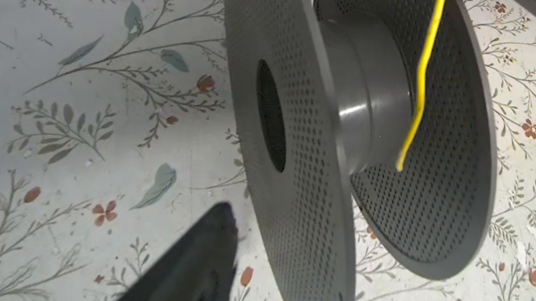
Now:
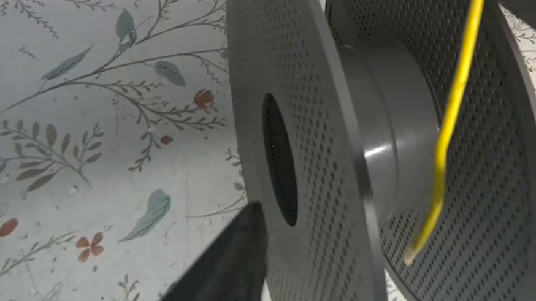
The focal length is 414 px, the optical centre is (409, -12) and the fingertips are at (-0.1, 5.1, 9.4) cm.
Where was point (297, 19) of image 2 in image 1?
out of view
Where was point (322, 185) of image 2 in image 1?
[307, 139]
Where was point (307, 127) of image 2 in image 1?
[295, 94]
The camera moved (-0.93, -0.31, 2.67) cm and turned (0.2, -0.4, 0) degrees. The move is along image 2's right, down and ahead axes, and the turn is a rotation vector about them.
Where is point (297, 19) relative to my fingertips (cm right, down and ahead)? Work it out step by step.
In image 1: out of view, so can't triangulate
Depth by eye ~ 12.1 cm
Right of the camera = (x - centre x) * depth / focal length = (297 - 409) * 12.1 / 414 = -3.3 cm
Down from the camera = (y - centre y) * depth / focal length = (19 - (-12)) * 12.1 / 414 = 0.9 cm
From the fingertips = (right, down, depth) - fingertips = (-3.3, 0.9, 12.1) - (-0.1, 5.1, 9.4) = (-3.2, -4.2, 2.7) cm
Would the fingertips close on that exact spot? no
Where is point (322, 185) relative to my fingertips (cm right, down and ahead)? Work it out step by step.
In image 1: (307, 139)
Lens distortion: small
Corrected for the turn = (307, 139) rotated by (-0.2, 0.4, 0) degrees = (310, 140)
Parallax in y = 140 - 185 = -45 px
Pixels from centre = 140 - (-12) = 152 px
Depth = (focal length * move down - pixels from centre * move ahead) / parallax = (414 * (-0.31) - 152 * 2.67) / (-45) = (-128.34 - 405.84) / (-45) = -534.18 / (-45) = 11.9 cm
Right of the camera ~ -2.5 cm
Down from the camera ~ 5.3 cm
From the fingertips = (right, down, depth) - fingertips = (-2.5, 5.3, 11.9) - (-0.1, 5.1, 9.4) = (-2.4, 0.2, 2.5) cm
Would the fingertips close on that exact spot? no
